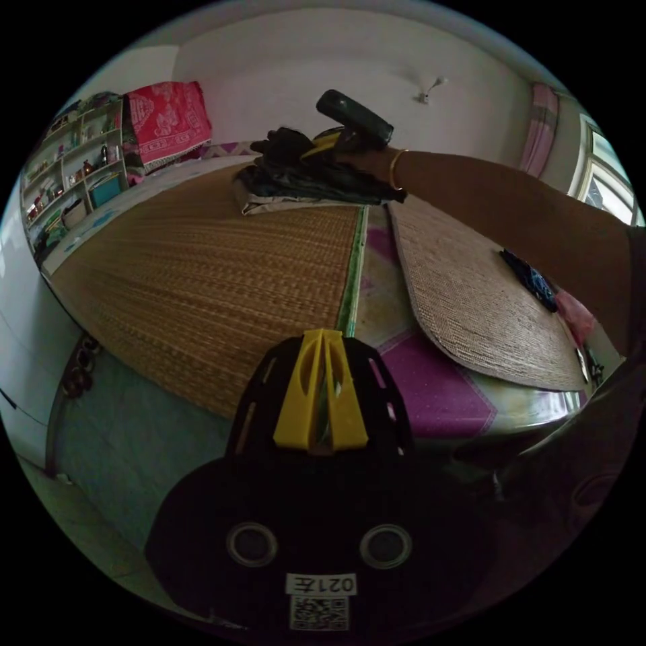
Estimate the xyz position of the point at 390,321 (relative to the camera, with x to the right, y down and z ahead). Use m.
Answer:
(0.108, -0.012, 0.308)

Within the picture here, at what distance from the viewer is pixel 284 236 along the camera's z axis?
0.37m

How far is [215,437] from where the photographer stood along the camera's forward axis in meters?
0.18

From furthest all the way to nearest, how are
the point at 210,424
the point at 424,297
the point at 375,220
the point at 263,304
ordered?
the point at 375,220, the point at 424,297, the point at 263,304, the point at 210,424

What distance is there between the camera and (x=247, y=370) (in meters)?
0.19

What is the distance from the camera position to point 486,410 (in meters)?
0.22

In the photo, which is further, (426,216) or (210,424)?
(426,216)

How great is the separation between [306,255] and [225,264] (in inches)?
5.81

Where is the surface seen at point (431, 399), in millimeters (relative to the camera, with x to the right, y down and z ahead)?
(145, 97, 230)

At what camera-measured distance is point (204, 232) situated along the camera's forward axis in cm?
35.8

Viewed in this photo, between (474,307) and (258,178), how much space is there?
0.64 meters

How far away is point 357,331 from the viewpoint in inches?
11.18

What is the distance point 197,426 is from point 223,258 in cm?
28.0

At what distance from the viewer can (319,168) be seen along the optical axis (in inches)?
16.49

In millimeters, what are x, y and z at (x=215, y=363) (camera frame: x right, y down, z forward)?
(-124, 38, 192)

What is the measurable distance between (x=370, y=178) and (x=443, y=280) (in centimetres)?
37.8

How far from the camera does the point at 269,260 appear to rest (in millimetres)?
315

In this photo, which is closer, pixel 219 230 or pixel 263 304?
pixel 263 304

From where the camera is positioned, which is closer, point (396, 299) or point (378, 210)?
point (396, 299)

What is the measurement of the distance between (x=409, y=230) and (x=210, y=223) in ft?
1.92

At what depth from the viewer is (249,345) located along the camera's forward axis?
0.21 metres

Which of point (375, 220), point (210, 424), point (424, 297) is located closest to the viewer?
point (210, 424)

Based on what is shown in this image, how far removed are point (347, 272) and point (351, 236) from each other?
5.91 inches
